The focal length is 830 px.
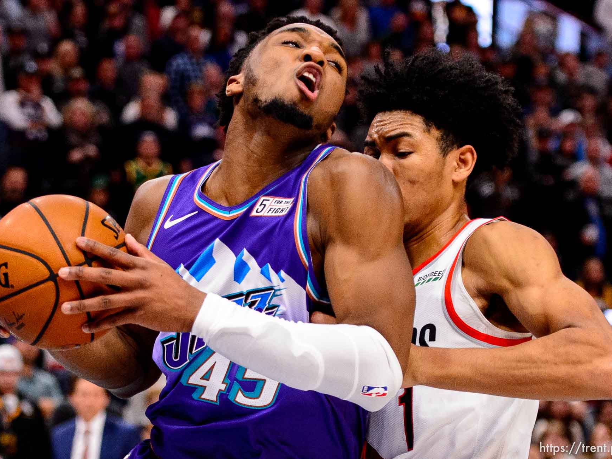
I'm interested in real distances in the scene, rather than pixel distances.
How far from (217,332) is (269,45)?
1151 mm

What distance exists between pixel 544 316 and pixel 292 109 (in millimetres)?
1074

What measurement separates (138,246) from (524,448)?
5.64 feet

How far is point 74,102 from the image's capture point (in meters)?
8.35

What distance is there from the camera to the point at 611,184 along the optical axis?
11.8m

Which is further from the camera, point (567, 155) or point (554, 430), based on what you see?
point (567, 155)

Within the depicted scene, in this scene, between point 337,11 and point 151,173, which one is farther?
point 337,11

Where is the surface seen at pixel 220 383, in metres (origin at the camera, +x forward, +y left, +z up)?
(2.57, 0.26, -0.48)

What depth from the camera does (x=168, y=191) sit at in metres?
2.99

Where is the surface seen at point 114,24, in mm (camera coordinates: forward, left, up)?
(9900, 2280, 2447)

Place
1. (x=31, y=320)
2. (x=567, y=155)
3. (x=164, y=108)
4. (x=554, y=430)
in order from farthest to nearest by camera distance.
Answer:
(x=567, y=155)
(x=164, y=108)
(x=554, y=430)
(x=31, y=320)

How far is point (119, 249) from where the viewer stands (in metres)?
2.30

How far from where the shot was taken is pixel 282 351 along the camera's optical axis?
215cm

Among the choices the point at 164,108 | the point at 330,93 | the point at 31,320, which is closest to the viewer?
the point at 31,320

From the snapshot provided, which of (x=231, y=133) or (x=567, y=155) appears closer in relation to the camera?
(x=231, y=133)

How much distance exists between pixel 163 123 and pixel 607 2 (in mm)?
12045

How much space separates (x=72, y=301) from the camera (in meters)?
2.09

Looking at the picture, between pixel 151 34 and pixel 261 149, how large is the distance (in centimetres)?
862

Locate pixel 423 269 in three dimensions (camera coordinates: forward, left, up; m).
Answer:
(3.17, -0.45, -0.15)

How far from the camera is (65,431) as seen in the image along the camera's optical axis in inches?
269

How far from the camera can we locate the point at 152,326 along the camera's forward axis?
214 centimetres

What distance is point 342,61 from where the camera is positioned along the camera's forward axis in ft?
9.49

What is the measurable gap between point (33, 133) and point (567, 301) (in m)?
6.58
